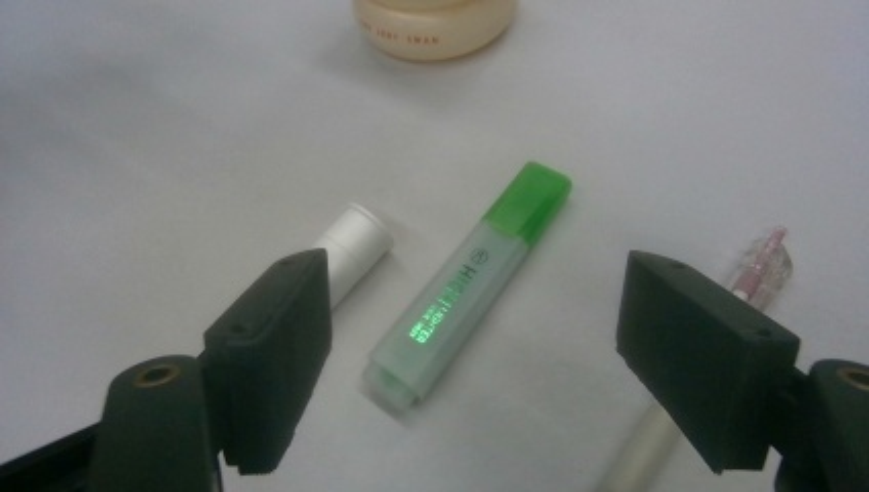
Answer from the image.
In reality, the highlighter is 2.5 cm wide.
In the real world, the longest dimension of the highlighter is about 12.2 cm.
Seen from the camera, the tube lies at a depth of 17.7 cm.
